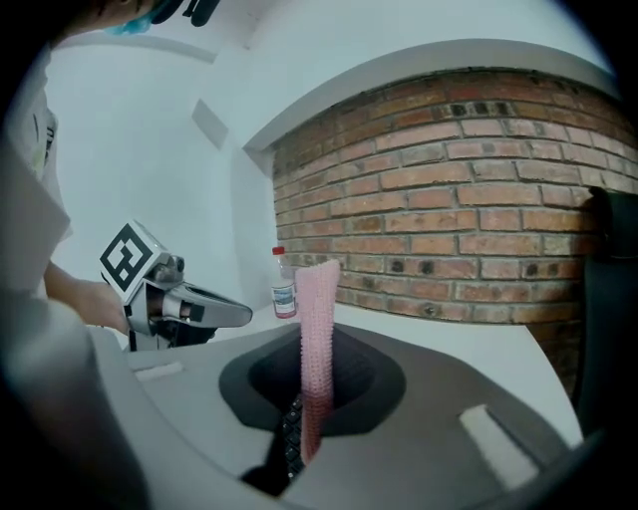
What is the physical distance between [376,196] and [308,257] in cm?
32.7

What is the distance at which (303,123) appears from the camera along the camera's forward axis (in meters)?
0.51

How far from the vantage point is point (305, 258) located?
59.1 centimetres

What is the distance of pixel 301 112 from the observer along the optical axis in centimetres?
39.9

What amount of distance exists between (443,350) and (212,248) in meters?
0.75

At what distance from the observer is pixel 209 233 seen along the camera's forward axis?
0.50 meters

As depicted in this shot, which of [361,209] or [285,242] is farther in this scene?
[285,242]

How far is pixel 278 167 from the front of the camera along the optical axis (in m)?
0.63

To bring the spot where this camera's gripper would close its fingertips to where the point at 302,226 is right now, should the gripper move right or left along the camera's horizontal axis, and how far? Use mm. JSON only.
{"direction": "left", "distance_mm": 59}

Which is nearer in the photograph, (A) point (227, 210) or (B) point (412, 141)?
(B) point (412, 141)

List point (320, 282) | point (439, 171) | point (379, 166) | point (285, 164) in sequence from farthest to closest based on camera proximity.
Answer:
point (285, 164) → point (379, 166) → point (439, 171) → point (320, 282)

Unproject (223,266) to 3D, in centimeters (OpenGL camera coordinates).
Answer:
(-37.3, -6.8, -52.9)

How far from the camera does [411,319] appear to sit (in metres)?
0.36

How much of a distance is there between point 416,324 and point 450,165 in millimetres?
416

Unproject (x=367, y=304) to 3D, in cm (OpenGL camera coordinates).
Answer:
(15.4, -17.8, -45.4)

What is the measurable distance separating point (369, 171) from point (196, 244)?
636 mm

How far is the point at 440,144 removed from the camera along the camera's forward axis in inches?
10.77

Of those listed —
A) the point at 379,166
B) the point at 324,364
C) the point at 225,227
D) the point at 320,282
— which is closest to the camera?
the point at 324,364

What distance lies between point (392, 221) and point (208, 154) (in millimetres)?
780

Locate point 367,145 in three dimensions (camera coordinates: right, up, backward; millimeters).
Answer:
(145, 311, -390)

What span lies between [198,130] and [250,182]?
0.37 meters

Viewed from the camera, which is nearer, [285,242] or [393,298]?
[393,298]

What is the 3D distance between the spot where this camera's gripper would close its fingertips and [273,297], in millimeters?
307

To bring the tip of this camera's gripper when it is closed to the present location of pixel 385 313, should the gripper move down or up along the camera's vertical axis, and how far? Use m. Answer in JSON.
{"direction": "down", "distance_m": 0.144}

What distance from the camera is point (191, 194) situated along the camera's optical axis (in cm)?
47.5

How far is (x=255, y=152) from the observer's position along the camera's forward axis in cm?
59.5

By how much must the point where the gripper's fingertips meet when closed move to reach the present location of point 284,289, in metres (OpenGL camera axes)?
(-0.082, -0.051, -0.267)
